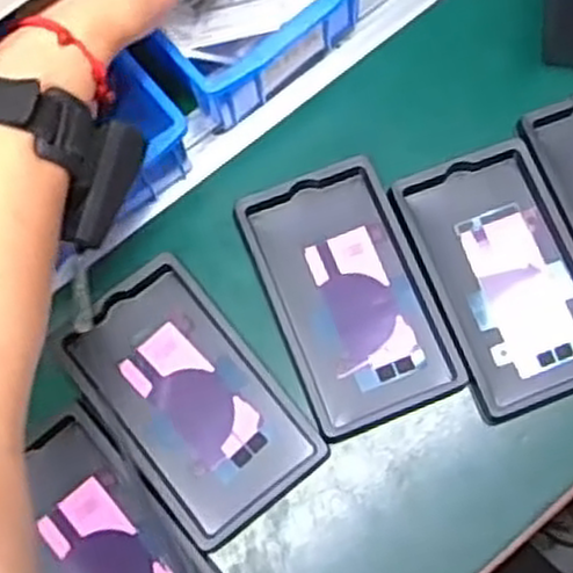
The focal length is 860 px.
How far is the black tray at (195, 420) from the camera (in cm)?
51.5
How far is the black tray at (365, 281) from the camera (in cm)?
53.2
